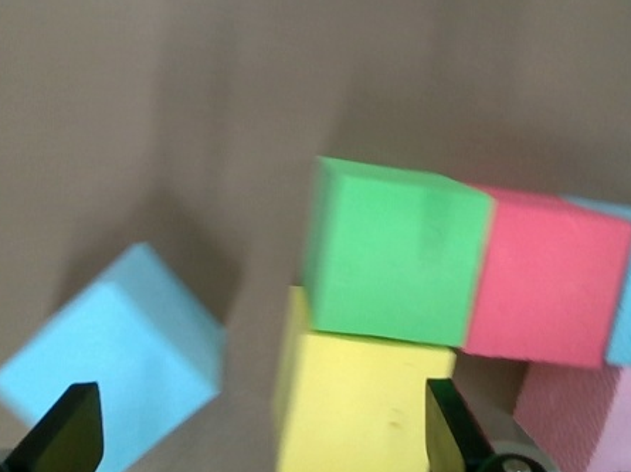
Question: how far sideways is the red block seen at <550, 277> from the tool tip
A rough figure will do. Write numbers in words.
Answer: Right: four inches

Question: How far is the red block seen at <550, 277> in front of your fingers, counting only the gripper's forward direction? A rough figure will do. Write numbers in words.
Answer: Two inches

Question: How far does the TCP still need to travel forward to reach the level of the green block seen at <396, 251>? A rough figure will do. Write numbers in words.
Answer: Two inches

